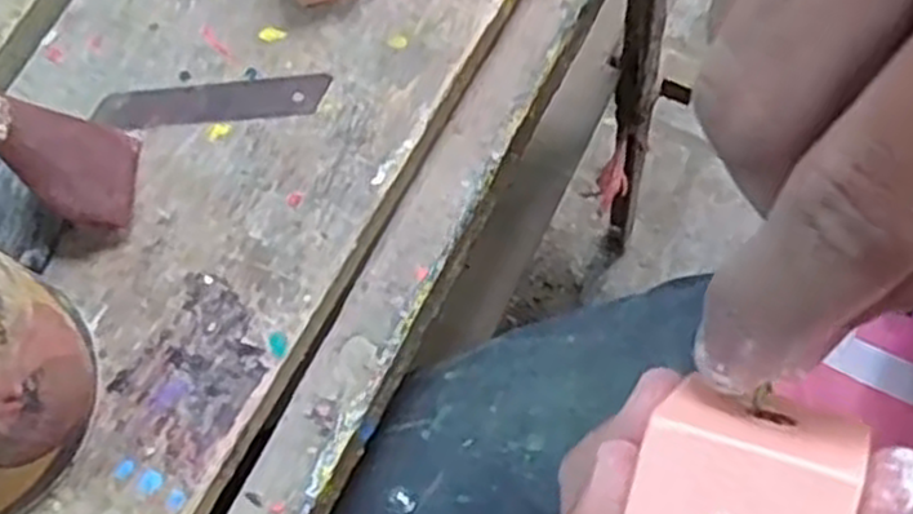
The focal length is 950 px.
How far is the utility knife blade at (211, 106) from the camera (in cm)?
40.5
